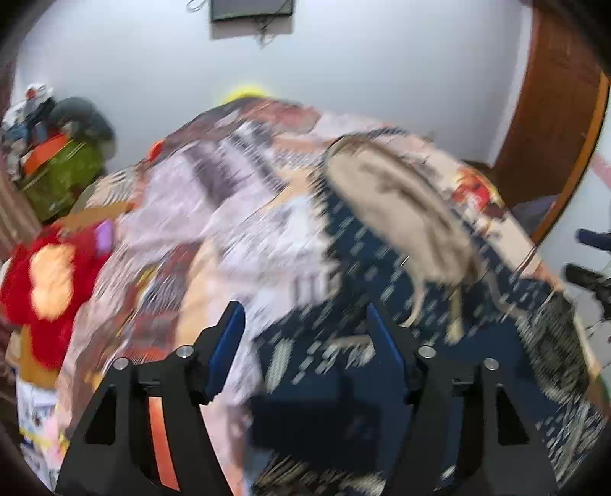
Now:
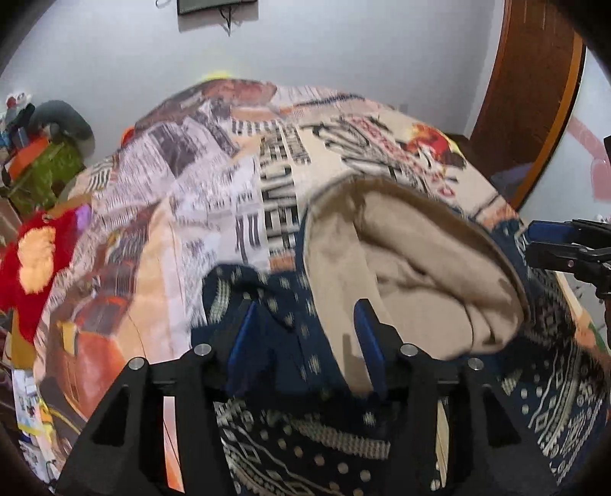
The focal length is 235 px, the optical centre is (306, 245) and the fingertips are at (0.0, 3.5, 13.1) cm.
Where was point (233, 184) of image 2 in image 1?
[289, 236]
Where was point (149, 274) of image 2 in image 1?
[191, 329]
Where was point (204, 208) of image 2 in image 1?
[258, 261]
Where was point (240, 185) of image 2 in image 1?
[298, 238]
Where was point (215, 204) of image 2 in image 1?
[271, 259]
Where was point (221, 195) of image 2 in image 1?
[278, 250]
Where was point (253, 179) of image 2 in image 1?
[311, 232]
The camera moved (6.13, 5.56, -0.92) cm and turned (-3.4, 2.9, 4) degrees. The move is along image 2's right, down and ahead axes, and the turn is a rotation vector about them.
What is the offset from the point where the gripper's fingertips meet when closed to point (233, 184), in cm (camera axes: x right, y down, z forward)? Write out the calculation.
Same point in image 1: (289, 236)
Lens distortion: too large to triangulate
Depth by eye ≈ 30.0 cm
Right of the camera ≈ -9.9 cm
Down from the camera ≈ -8.3 cm
Offset = (right, down, depth) - fingertips = (-9.9, -8.3, 30.0) - (0.0, 3.5, 13.1) = (-9.9, -11.8, 16.9) cm
Between the fingers? no
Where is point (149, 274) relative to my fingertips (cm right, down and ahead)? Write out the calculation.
Same point in image 1: (191, 329)
Lens distortion: too large to triangulate
Depth by eye ≈ 24.7 cm
Right of the camera ≈ -19.9 cm
Down from the camera ≈ 3.6 cm
Offset = (right, down, depth) - fingertips = (-19.9, 3.6, 24.7) - (0.0, 3.5, 13.1) = (-19.9, 0.1, 11.6) cm
Between the fingers? no
